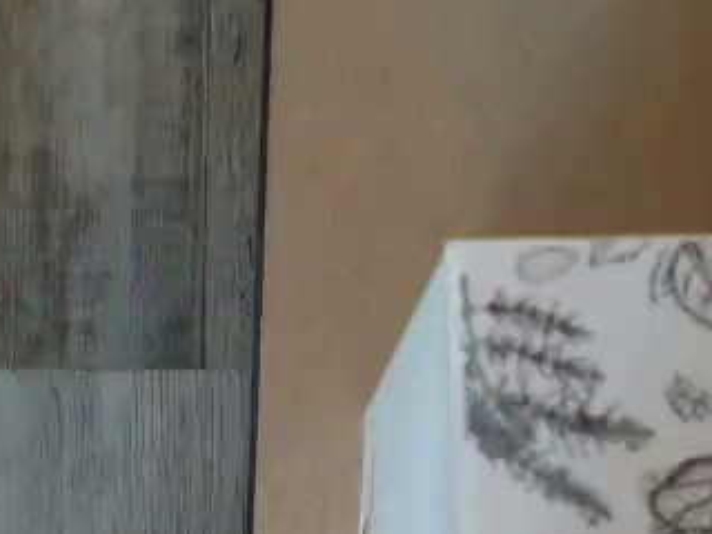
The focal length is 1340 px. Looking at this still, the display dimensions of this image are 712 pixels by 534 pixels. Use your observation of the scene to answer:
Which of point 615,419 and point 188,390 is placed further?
point 188,390

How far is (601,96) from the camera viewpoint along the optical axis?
12.44 inches

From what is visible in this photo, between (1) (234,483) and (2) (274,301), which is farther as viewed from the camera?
(1) (234,483)

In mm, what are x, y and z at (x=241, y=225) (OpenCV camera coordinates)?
(-32, -12, 381)

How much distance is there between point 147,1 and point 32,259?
8.2 cm

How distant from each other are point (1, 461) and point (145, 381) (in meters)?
0.043

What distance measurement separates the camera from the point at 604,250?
122 millimetres

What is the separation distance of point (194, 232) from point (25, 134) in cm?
5.5

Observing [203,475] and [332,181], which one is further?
[203,475]

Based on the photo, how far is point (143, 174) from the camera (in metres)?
0.383

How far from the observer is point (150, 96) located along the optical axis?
0.388 metres

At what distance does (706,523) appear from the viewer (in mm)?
115

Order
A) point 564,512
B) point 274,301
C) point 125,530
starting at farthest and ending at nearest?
point 125,530, point 274,301, point 564,512

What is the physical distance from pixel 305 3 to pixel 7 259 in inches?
4.67

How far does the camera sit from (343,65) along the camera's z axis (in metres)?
0.316

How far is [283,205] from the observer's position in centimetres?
30.9

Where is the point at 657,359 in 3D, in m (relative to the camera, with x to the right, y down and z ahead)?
(0.027, 0.008, 0.119)

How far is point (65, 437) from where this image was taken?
0.368 metres

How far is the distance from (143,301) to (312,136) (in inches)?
3.54

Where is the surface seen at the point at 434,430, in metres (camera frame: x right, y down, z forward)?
(0.008, 0.017, 0.135)

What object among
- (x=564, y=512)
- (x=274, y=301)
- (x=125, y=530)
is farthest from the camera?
(x=125, y=530)

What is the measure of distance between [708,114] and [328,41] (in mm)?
92

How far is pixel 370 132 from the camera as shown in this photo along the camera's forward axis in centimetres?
31.3
